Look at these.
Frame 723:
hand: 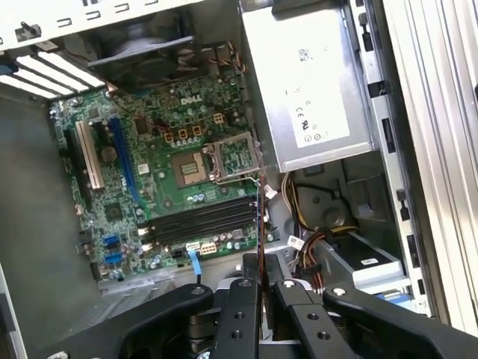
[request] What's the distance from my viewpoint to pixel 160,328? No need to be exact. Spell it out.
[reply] Four inches.
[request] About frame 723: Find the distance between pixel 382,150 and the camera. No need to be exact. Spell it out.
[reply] Nine inches.
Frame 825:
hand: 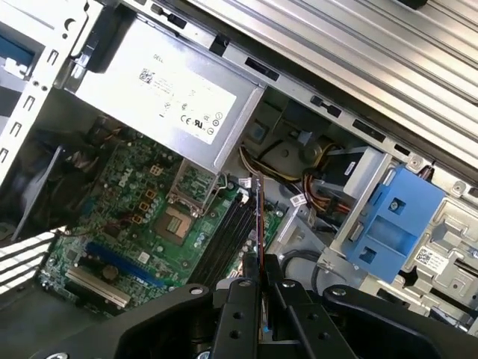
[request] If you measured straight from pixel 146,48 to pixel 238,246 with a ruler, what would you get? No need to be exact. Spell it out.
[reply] Ten inches.
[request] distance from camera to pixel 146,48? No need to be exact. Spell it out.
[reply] Nine inches.
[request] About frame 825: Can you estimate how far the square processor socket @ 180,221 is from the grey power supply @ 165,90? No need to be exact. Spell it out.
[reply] Eight inches.
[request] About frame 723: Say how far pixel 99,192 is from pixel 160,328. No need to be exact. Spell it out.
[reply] Thirteen inches.
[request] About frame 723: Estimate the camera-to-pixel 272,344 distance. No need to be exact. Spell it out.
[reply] Three inches.
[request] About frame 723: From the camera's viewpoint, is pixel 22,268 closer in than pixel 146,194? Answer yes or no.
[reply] Yes.
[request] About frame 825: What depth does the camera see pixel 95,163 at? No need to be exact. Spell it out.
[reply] Twelve inches.
